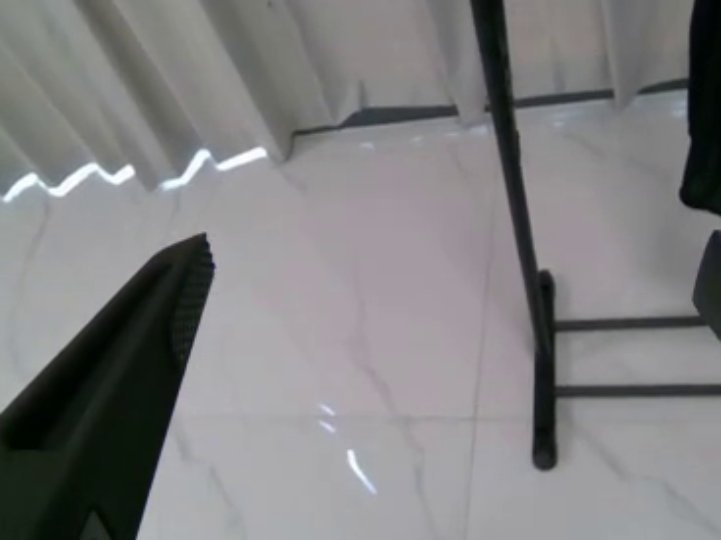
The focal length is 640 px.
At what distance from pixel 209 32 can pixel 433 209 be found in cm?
68.4

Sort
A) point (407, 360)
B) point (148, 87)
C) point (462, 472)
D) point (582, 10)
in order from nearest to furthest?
1. point (462, 472)
2. point (407, 360)
3. point (582, 10)
4. point (148, 87)

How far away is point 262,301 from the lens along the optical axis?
4.852 feet

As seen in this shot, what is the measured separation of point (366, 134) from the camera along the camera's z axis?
179.1 cm

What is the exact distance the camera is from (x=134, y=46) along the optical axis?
5.505 ft

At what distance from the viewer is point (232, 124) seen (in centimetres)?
182.4

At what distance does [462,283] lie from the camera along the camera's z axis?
134.5 cm

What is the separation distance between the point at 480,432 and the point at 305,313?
0.488m

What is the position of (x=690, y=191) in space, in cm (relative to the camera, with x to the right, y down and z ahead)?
(45.3, -10.8, 84.4)

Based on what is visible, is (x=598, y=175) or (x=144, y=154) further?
(x=144, y=154)

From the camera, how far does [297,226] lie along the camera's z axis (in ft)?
5.305

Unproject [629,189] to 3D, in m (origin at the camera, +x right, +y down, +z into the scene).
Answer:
(0.604, -0.181, 1.390)

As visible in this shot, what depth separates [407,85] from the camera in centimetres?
174.2

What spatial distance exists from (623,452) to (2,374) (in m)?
1.388

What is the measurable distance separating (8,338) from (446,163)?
1181mm

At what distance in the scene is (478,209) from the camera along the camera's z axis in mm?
1481

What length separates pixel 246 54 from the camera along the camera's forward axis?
165.6cm

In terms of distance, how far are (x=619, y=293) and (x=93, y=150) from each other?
1.532 meters

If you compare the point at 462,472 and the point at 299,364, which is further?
the point at 299,364

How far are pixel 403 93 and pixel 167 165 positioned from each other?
2.313ft

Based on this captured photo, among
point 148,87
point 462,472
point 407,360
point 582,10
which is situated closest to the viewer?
point 462,472

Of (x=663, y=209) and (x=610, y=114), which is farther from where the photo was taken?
(x=610, y=114)

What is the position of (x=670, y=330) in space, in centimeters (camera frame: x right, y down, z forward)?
(56.7, 11.1, 112.7)
